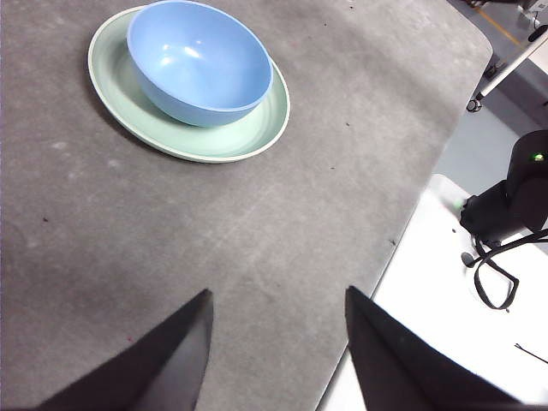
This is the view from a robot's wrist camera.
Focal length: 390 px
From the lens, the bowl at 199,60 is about 42cm away.
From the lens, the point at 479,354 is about 40cm away.
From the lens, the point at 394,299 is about 39cm away.
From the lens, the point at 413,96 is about 58cm away.
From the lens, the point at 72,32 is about 39cm away.
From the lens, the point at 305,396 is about 31cm away.
